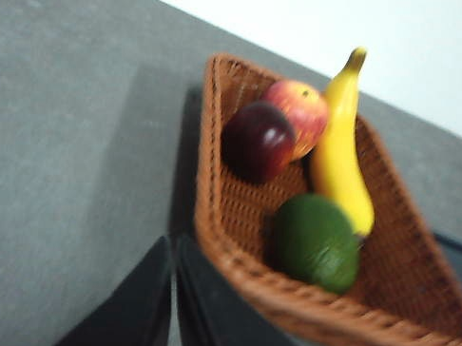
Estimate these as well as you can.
which way to nudge the arm for the yellow banana seen at x=339, y=148, left or right
Use a full sentence. Answer: Compared with the jaws, the yellow banana seen at x=339, y=148 is off to the right.
Give the lateral move that would center the gripper on the dark green avocado seen at x=317, y=240. In cm, please. Use a full sentence. Answer: The sideways correction needed to align the end effector with the dark green avocado seen at x=317, y=240 is 9.0 centimetres to the right.
What's the distance from the claw tips to the brown wicker basket seen at x=243, y=277 in cm? Use a full sentence. Answer: The Euclidean distance from the gripper fingertips to the brown wicker basket seen at x=243, y=277 is 11.6 centimetres.
You're trying to reach the dark red-purple fruit seen at x=259, y=140. Move left or right? Use a full sentence. Answer: Compared with the jaws, the dark red-purple fruit seen at x=259, y=140 is off to the right.
Project the fingertip-to-dark red-purple fruit seen at x=259, y=140 vector onto the approach axis: how long is it in cm? Use a full sentence. Answer: The dark red-purple fruit seen at x=259, y=140 lies ahead of the gripper tips, along the gripper axis, by 22.5 centimetres.
if the hand moves 20 centimetres straight ahead, does it still fall short of the yellow banana seen at x=339, y=148
Return a boolean. Answer: true
